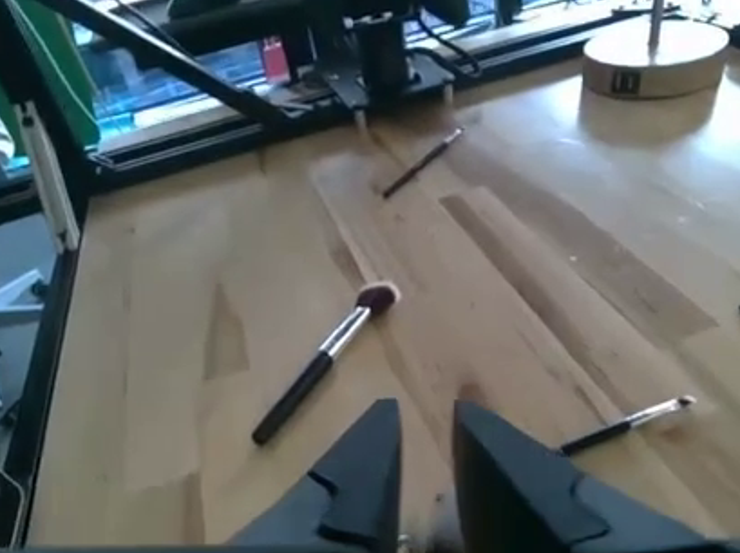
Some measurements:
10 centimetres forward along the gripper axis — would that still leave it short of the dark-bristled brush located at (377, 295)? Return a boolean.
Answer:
true
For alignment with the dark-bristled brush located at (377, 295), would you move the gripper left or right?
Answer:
left
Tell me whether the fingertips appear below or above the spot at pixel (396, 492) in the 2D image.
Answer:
above
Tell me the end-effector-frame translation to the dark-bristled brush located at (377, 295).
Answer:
1.1 centimetres to the left, 6.7 centimetres down and 28.1 centimetres forward
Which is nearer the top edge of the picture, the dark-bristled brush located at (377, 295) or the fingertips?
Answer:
the dark-bristled brush located at (377, 295)
